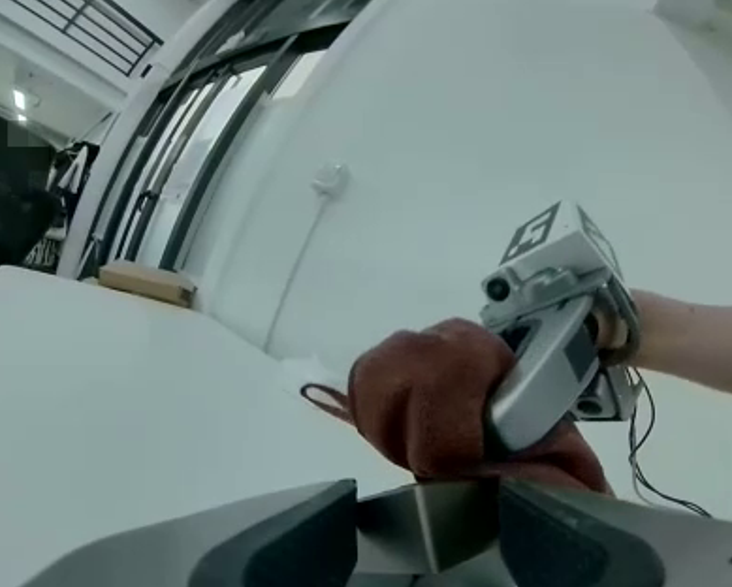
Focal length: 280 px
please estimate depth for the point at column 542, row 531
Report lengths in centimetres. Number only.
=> 4.8
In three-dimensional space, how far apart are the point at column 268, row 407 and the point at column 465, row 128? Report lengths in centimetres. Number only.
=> 77.0
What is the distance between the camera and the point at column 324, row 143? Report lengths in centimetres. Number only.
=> 87.2
